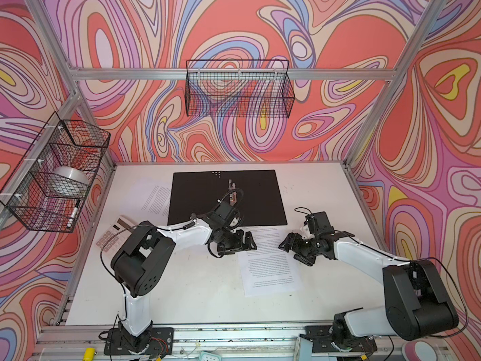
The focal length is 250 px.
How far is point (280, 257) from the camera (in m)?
0.926
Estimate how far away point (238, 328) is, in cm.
78.2
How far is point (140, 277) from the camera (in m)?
0.483
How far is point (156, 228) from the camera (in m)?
0.542
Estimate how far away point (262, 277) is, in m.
0.881
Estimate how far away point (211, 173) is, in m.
1.197
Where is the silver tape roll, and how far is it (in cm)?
(67, 179), 70.4 cm
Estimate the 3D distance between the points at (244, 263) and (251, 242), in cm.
13.5
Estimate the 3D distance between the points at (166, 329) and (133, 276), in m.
0.381
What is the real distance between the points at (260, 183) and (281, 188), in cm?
10.0
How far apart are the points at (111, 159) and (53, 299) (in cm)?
64.7
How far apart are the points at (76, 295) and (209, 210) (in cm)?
56.2
